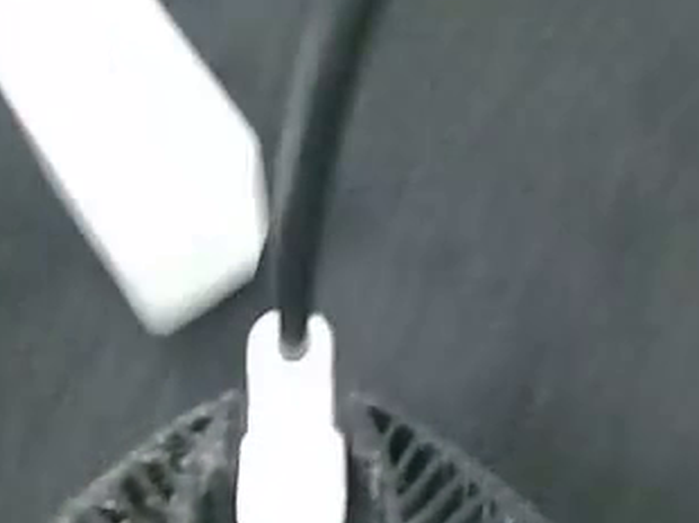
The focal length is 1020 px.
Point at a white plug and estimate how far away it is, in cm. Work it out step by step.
Location: (289, 474)
Edges: (235, 491), (346, 491)
Apparent size = 346 − 235 = 111 px
Actual size ≈ 1.3 cm
Depth = focal length × actual size / apparent size = 1020 × 1.3 / 111 = 11.9 cm
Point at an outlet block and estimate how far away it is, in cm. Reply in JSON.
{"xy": [118, 161], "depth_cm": 14.2}
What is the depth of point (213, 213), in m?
0.144
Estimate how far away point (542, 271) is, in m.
0.171
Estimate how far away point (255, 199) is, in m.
0.151
